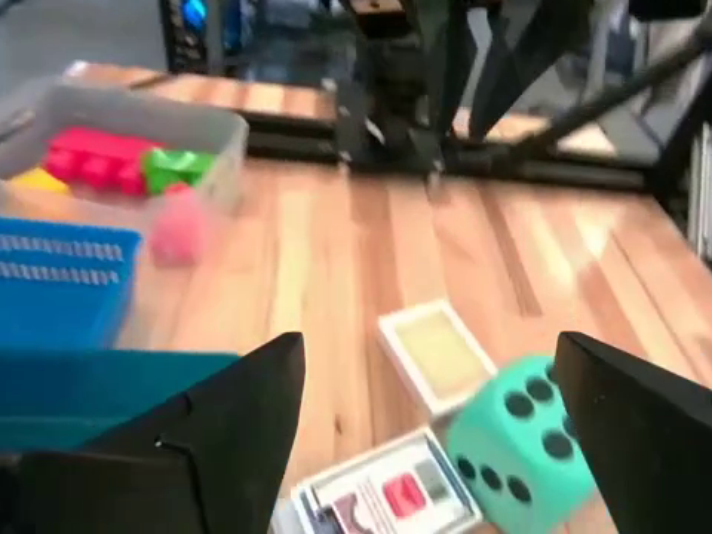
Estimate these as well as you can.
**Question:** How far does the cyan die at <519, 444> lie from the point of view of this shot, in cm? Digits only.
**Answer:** 24.9

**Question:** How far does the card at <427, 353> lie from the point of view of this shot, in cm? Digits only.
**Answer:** 36.3

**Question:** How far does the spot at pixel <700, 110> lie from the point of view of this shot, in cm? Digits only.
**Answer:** 52.4

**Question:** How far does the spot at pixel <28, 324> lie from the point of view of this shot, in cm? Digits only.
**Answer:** 36.0

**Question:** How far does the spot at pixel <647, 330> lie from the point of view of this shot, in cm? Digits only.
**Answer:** 43.1

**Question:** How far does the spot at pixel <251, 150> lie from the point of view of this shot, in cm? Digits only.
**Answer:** 55.0

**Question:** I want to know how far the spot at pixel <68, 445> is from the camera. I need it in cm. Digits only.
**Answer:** 30.4

